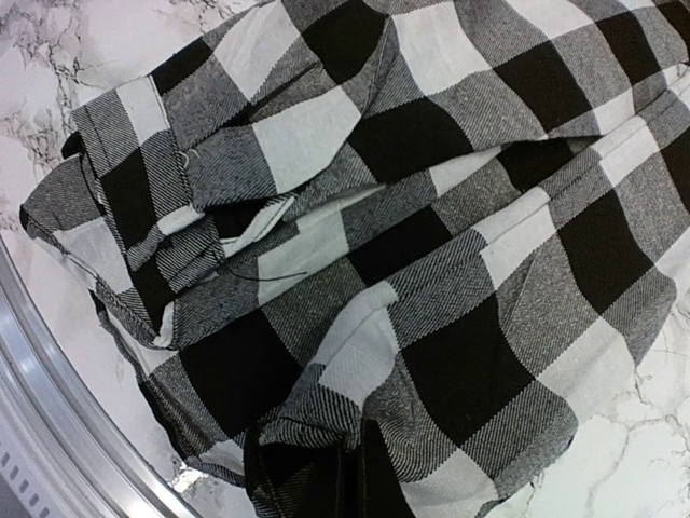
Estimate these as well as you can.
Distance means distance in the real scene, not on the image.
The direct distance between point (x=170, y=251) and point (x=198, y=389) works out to 5 centimetres.
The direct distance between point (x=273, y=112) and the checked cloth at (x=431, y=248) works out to 8 centimetres.
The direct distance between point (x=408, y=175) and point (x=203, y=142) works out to 8 centimetres.
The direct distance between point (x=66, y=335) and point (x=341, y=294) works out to 14 centimetres.
